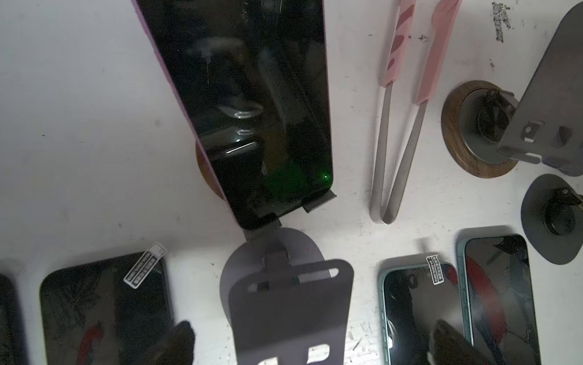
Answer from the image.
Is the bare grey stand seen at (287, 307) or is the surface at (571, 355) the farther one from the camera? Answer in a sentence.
Seen from the camera, of the bare grey stand seen at (287, 307) and the surface at (571, 355) the further one is the surface at (571, 355).
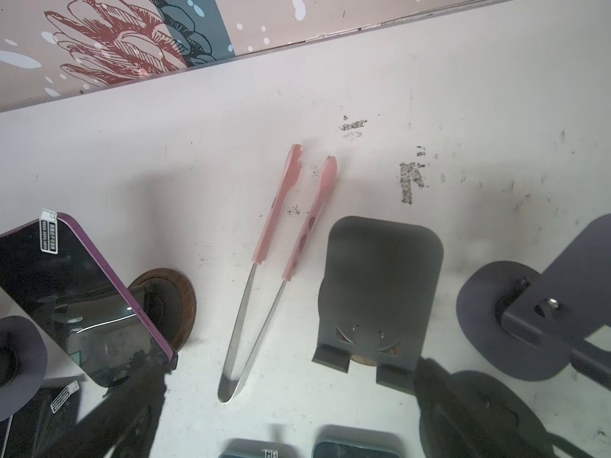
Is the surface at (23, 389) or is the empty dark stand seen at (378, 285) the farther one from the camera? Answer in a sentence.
Seen from the camera, of the surface at (23, 389) and the empty dark stand seen at (378, 285) the further one is the surface at (23, 389).
